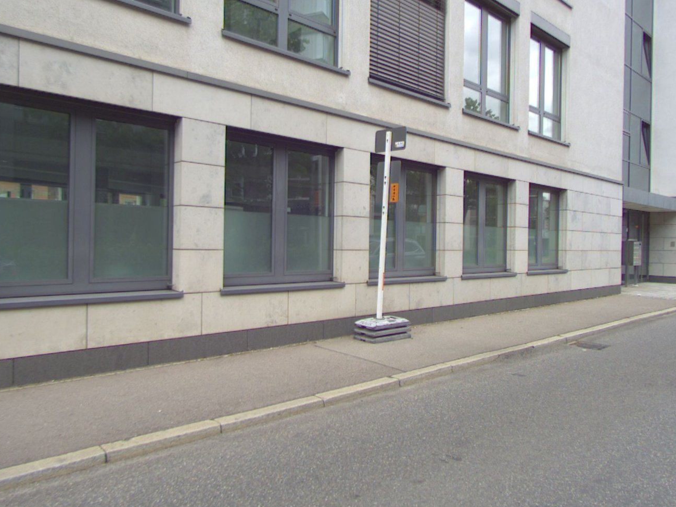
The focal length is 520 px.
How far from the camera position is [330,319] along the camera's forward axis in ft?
25.1

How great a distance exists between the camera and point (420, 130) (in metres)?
9.05

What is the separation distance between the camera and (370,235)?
334 inches

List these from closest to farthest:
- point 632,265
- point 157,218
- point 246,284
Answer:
point 157,218 < point 246,284 < point 632,265

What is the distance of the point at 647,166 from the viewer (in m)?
22.0

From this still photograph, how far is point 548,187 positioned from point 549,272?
199 centimetres

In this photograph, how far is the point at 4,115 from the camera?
6.56m

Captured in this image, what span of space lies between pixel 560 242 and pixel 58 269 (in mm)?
12024

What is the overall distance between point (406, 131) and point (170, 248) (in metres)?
3.75

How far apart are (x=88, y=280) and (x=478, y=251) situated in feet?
25.8

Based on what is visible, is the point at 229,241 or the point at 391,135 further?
the point at 391,135

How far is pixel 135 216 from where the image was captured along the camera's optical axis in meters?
5.74

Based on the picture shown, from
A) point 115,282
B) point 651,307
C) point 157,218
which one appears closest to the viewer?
point 115,282

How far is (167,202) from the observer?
237 inches

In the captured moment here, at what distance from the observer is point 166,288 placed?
6032 millimetres

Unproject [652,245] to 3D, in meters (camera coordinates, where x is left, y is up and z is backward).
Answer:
(-12.65, 0.33, -21.79)

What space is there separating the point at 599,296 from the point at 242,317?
457 inches

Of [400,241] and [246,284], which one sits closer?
[246,284]

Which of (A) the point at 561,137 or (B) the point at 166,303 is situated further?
(A) the point at 561,137

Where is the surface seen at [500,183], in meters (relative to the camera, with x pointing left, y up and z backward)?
(-3.62, 1.52, -11.84)

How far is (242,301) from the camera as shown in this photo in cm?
655

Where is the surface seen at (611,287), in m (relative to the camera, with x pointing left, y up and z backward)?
(-7.96, -0.94, -15.74)

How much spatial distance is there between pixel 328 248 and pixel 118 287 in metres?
3.35
